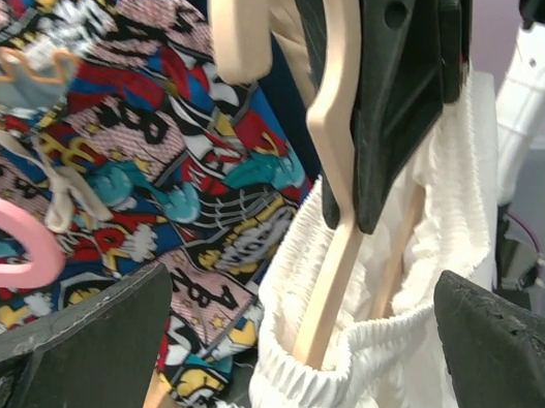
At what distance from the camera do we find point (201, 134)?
1.383 ft

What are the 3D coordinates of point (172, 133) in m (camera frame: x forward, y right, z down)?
(0.442, -0.095, -0.067)

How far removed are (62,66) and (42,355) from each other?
15.18 inches

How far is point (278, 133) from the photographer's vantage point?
0.44 metres

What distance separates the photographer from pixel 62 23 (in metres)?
0.39

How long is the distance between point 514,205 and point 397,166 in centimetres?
59.5

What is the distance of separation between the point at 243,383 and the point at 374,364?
44.3 cm

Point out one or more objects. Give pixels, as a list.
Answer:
- shorts (392,385)
- hanger (336,189)

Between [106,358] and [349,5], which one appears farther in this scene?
[349,5]

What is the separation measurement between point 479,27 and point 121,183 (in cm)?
57.3

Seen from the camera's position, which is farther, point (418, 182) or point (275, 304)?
point (418, 182)

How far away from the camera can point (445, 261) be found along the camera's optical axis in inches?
8.82

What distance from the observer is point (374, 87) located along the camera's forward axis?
0.536 ft

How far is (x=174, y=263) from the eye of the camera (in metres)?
0.61

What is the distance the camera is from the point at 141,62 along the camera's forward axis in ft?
1.25

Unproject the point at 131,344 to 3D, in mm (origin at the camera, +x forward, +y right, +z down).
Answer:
(120, -37, 37)

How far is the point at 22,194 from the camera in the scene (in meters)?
0.52

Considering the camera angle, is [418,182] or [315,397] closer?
[315,397]
